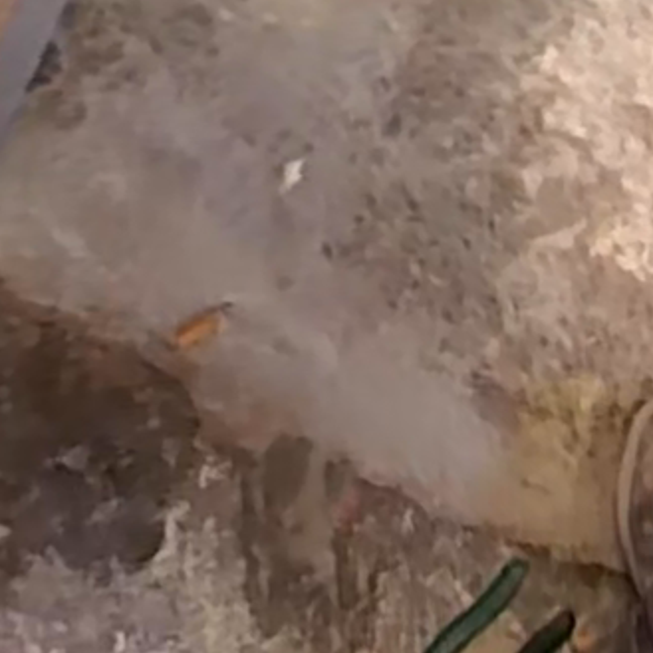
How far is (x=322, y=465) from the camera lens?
782mm

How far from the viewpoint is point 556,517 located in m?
0.80

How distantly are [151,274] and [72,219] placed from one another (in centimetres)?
5.6

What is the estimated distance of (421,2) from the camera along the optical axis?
81.8 cm

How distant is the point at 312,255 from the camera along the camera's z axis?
0.80 m

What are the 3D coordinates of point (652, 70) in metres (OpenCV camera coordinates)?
(0.203, -0.159, 0.828)

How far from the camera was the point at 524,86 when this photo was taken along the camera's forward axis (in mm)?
819

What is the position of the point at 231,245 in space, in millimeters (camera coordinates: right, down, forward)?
(-57, -48, 797)

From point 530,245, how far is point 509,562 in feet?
0.64

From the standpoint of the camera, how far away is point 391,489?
2.578 feet

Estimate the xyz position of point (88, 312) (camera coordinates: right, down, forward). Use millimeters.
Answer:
(-140, -8, 783)

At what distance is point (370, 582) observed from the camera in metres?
0.78

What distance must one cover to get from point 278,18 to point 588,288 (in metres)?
0.25

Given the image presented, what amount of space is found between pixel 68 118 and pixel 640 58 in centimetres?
35.1

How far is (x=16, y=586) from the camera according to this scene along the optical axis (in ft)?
2.50

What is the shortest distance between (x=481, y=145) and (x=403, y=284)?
0.10m

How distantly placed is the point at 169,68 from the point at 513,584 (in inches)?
14.60

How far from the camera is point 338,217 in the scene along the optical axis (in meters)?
0.80
